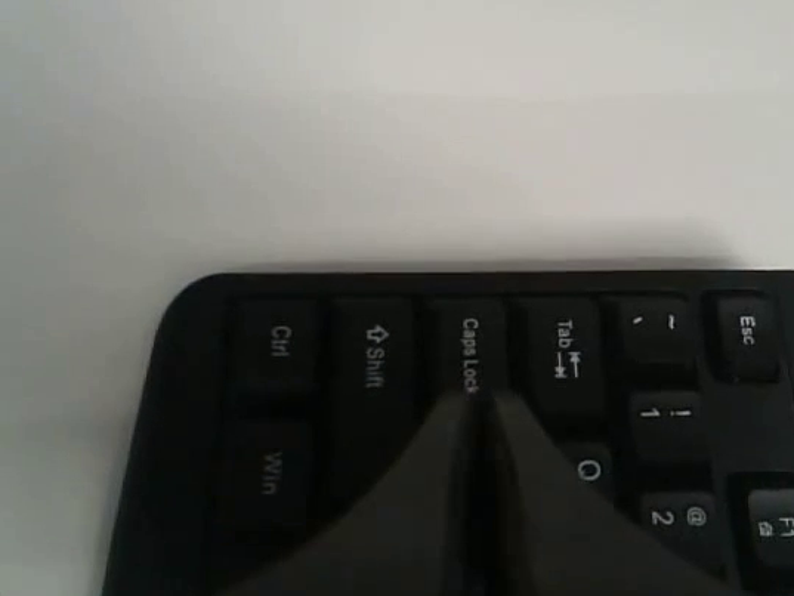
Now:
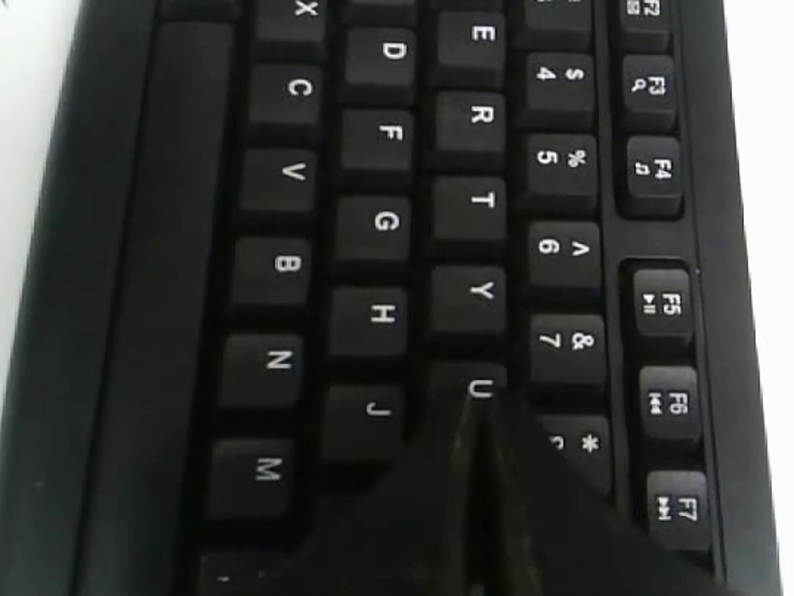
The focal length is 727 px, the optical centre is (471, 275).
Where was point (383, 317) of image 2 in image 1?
out of view
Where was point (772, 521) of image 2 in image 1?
out of view
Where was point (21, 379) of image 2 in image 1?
out of view
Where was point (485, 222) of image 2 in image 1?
out of view
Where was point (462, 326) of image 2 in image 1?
out of view
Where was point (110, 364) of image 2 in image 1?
out of view
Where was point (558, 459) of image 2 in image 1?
on the gripper
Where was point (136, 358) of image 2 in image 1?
out of view
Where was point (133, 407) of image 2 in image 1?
out of view
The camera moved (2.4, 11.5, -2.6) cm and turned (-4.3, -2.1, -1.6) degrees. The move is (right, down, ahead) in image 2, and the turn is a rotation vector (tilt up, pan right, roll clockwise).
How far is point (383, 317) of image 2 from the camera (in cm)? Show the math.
In image 1: out of view, so can't triangulate
Depth by eye: about 13.9 cm
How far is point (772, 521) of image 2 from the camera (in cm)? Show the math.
In image 1: out of view, so can't triangulate
Depth by eye: about 13.4 cm
